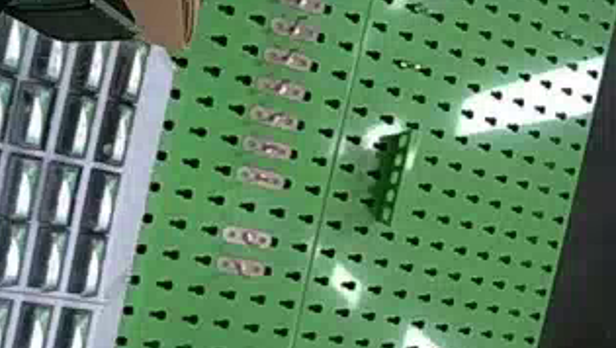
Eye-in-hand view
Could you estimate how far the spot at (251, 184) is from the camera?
Depth: 68.8 cm.
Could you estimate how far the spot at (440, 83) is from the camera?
Depth: 75.0 cm.
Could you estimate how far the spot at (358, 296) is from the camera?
Depth: 71.6 cm.
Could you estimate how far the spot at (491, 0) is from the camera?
Depth: 76.7 cm.
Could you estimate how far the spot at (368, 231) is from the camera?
Depth: 71.8 cm.
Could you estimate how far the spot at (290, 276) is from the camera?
Depth: 70.7 cm.
